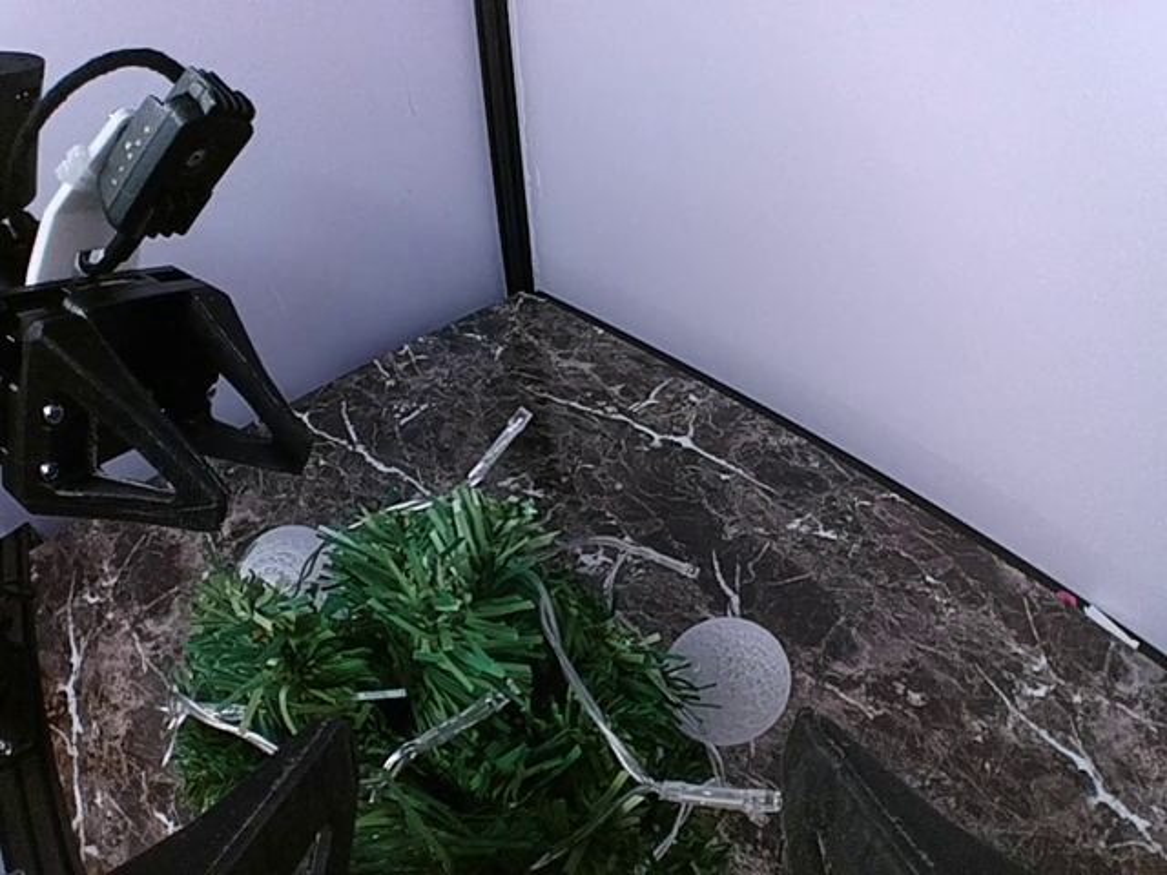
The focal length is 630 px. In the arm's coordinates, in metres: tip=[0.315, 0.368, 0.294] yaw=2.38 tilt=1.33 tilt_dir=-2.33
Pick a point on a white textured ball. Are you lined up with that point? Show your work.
White textured ball: pixel (735, 657)
Spot straight below the gripper: (574, 817)
Error right in the image ≈ 0.057 m
Error up in the image ≈ 0.071 m
Image right, in the arm's axes = (cos(yaw), sin(yaw)) = (cos(2.38), sin(2.38)) = (-0.724, 0.690)
Image up, in the arm's axes = (-sin(yaw), cos(yaw)) = (-0.690, -0.724)
Move = error right × image right + error up × image up = 0.057 × (-0.724, 0.690) + 0.071 × (-0.690, -0.724) = (-0.090, -0.012) m
New position = tip + move = (0.315, 0.368) + (-0.090, -0.012) = (0.225, 0.356) m
Distance to move = √((-0.090)² + (-0.012)²) = 0.091 m
Lined up (within 0.02 m)? 0.091 ≥ 0.02, so no
